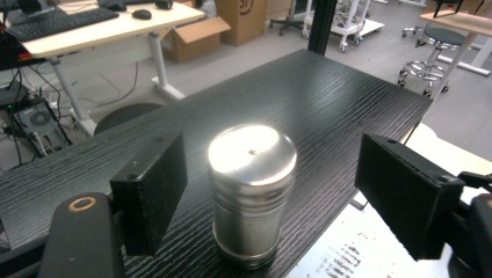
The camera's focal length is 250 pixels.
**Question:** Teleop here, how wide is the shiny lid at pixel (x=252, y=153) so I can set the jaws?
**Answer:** approximately 0.037 meters

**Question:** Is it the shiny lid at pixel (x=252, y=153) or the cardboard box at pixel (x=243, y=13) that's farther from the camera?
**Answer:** the cardboard box

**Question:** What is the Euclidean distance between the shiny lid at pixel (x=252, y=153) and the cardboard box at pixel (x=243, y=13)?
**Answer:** approximately 2.601 meters

